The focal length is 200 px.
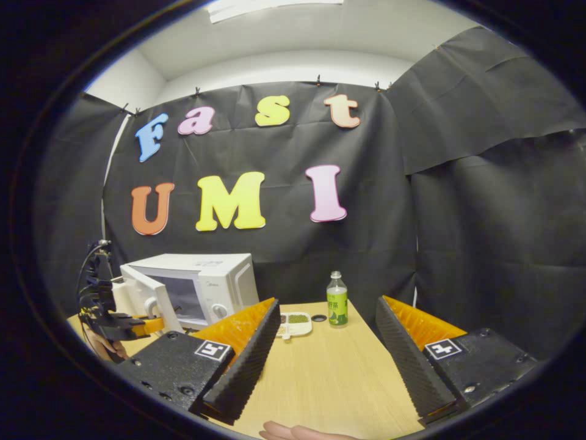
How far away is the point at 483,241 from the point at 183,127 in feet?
4.916

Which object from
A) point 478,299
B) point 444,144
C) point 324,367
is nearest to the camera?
point 324,367

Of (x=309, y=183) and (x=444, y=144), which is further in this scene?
(x=309, y=183)

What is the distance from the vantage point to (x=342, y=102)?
0.886 meters

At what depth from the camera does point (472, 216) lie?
447 mm

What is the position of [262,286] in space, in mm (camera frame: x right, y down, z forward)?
(-145, 332, 825)

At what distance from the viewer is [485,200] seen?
0.385 meters

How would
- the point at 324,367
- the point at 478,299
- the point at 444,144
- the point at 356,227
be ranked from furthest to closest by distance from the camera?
1. the point at 356,227
2. the point at 444,144
3. the point at 478,299
4. the point at 324,367

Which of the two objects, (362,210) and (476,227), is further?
(362,210)

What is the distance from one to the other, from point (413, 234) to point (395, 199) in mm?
222

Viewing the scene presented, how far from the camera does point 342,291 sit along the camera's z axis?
514mm

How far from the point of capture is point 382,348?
0.363 meters

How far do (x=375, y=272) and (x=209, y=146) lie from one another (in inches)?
42.86

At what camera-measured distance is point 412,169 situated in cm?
76.8

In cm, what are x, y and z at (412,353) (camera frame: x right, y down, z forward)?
(5.2, 7.1, 5.7)

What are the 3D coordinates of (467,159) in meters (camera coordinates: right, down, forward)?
(0.582, -0.245, 0.437)

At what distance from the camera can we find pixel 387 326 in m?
0.099

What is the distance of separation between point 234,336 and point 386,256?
2.904 ft

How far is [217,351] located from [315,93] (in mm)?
1234

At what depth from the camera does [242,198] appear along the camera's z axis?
866 mm

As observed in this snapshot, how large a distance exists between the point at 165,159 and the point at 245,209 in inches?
23.35

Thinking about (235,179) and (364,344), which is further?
(235,179)

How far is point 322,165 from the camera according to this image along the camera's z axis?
2.834 ft
